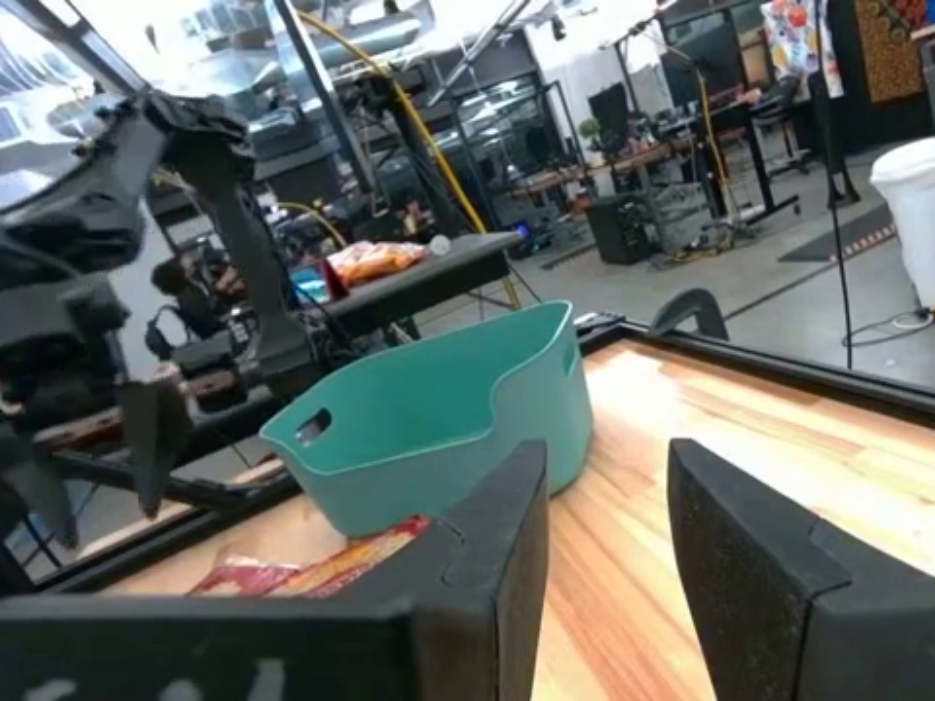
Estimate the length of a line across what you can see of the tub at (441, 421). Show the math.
True span ~ 25.5 cm
Edges: (281, 458), (587, 389)
Span in pixels = sqrt((587 - 281)**2 + (458 - 389)**2) = 314 px
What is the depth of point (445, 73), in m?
5.036
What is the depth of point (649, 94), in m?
4.816
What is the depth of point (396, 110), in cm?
127.6
